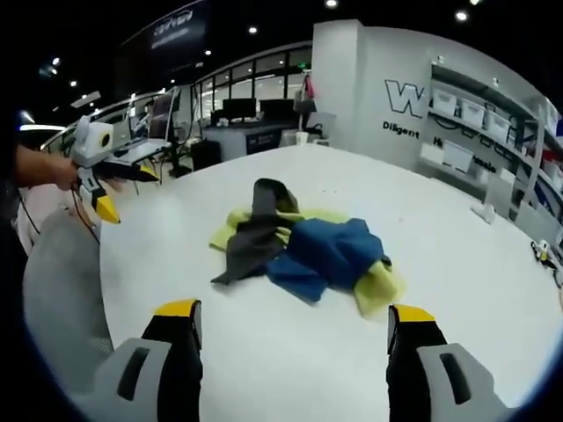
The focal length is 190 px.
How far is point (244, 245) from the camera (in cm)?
28.9
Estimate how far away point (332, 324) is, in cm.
20.6
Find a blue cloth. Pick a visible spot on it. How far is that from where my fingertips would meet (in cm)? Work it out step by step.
Where the fingertips would meet: at (307, 296), depth: about 12.8 cm
Blue cloth: at (327, 254), depth: about 25.5 cm
Ahead = object depth - fingertip depth = 25.5 - 12.8 = 12.7 cm
Right of the fingertips: about 3.9 cm
Down from the fingertips: about -0.7 cm
Total distance = sqrt(ahead^2 + right^2 + down^2) = sqrt(12.7^2 + 3.9^2 + (-0.7)^2) = 13.3 cm
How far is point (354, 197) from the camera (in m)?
0.502
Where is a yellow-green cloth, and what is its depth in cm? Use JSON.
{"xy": [380, 287], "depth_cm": 20.8}
